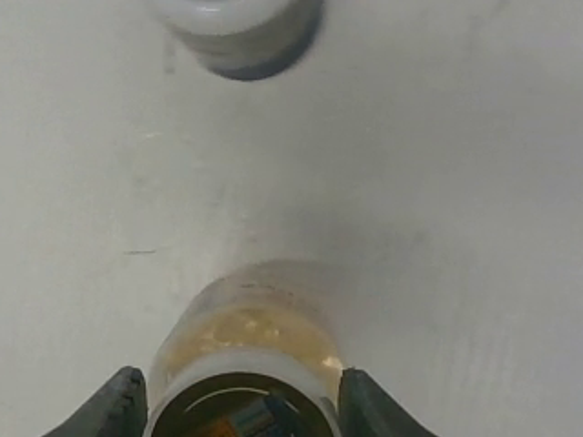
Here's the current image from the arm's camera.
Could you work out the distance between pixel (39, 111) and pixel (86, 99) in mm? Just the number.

18

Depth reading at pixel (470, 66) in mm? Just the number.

243

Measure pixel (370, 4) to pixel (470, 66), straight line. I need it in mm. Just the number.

39

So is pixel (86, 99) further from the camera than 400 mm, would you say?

No

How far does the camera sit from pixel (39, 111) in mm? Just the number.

255

